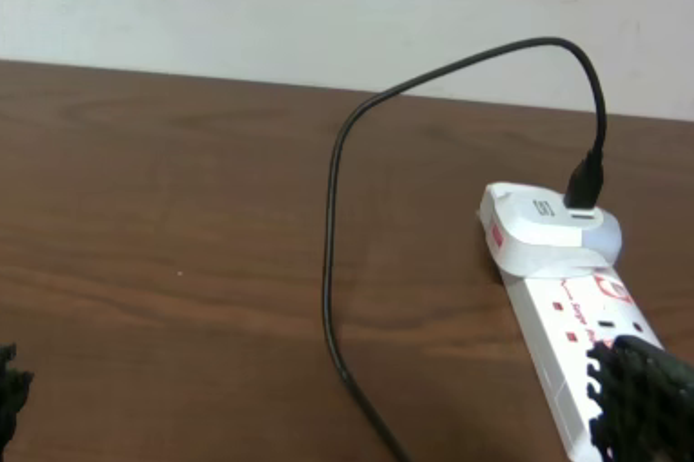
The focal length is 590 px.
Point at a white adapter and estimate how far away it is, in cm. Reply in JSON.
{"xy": [555, 243], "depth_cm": 32.2}
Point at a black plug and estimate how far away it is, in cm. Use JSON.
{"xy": [586, 180], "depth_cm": 33.7}
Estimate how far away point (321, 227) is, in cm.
40.4
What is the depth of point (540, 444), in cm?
26.8
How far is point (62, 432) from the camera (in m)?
0.262
